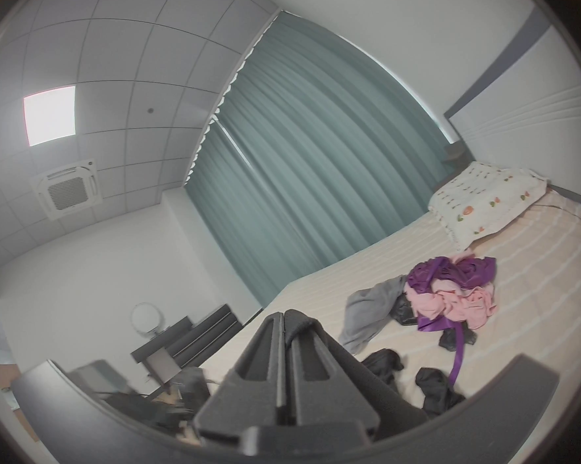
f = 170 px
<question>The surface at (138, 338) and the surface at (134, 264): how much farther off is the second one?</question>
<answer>0.44 metres.</answer>
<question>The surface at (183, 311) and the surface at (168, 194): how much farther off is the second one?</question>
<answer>0.37 metres.</answer>
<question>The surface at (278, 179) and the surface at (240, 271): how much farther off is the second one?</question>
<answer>1.09 metres.</answer>
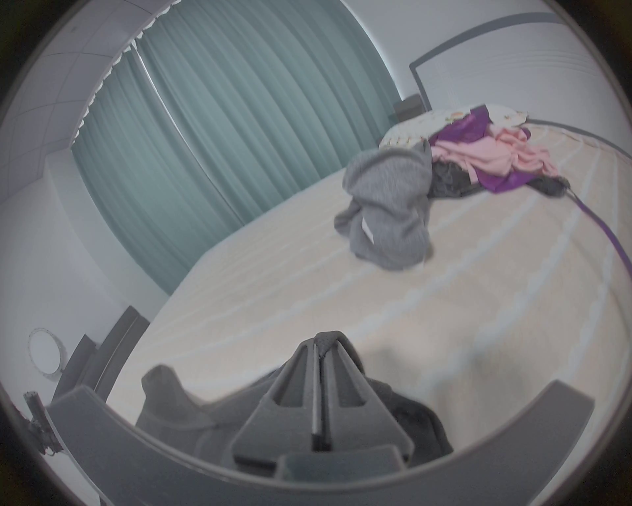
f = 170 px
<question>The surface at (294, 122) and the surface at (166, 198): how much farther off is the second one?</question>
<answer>0.18 metres.</answer>
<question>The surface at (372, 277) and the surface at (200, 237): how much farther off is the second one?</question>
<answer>1.32 metres.</answer>
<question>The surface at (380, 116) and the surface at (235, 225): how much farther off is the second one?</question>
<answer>0.38 metres.</answer>
